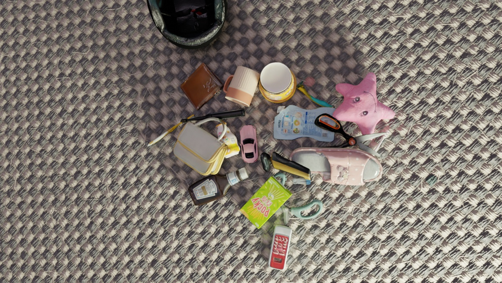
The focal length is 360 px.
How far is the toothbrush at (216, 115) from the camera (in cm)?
116.7
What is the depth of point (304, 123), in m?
1.101
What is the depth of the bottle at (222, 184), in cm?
115.2
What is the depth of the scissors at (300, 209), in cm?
111.6
